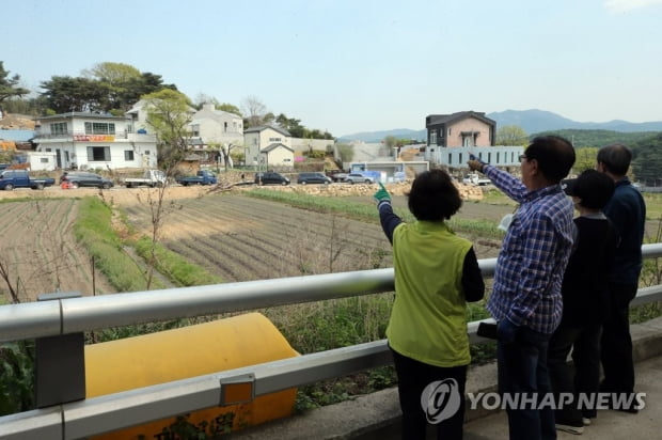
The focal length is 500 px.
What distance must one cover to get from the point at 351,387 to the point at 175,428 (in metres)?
1.16

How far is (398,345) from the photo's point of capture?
2312 mm

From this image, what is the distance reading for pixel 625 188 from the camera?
10.6 feet

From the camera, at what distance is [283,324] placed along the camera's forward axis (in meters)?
3.54

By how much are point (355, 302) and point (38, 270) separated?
3.37 meters

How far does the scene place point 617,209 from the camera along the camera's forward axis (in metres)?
3.23

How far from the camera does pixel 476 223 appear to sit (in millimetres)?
26000

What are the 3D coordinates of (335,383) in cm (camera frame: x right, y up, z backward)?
(3, -97, -298)

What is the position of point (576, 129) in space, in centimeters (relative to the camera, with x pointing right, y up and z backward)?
(956, 352, -1961)

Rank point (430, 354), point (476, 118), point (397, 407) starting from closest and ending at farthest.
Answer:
point (430, 354)
point (397, 407)
point (476, 118)

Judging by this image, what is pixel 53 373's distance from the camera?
5.78ft

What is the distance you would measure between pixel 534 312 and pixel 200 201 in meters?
37.2

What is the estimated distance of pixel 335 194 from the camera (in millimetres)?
49594

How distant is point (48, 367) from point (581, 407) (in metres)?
2.92

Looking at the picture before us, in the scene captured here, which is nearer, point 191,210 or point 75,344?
point 75,344

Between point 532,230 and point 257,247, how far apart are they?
56.3ft

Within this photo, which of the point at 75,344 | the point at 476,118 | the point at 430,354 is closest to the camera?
the point at 75,344

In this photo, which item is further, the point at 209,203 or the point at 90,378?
the point at 209,203

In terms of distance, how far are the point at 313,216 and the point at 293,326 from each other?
2549cm

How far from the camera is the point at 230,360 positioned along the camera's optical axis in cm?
226

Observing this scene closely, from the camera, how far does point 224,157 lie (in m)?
72.6

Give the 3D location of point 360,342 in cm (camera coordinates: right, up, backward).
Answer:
(20, -83, -342)

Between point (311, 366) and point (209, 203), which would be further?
point (209, 203)
